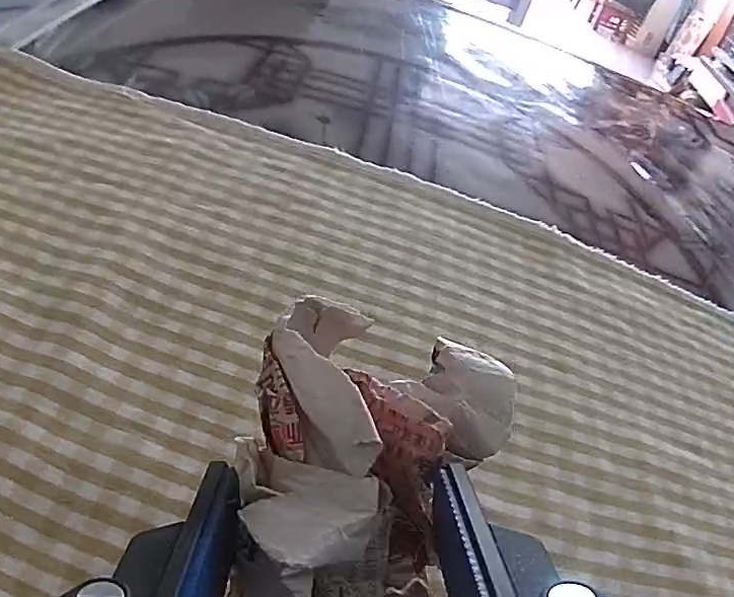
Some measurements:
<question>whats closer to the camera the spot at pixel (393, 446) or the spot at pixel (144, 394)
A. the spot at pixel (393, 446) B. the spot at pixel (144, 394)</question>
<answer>A. the spot at pixel (393, 446)</answer>
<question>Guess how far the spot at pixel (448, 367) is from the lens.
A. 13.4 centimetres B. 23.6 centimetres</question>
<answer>A. 13.4 centimetres</answer>
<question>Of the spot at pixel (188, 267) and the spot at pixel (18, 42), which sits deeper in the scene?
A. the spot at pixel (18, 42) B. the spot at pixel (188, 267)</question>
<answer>A. the spot at pixel (18, 42)</answer>
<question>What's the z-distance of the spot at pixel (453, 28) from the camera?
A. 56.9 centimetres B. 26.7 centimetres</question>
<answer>A. 56.9 centimetres</answer>
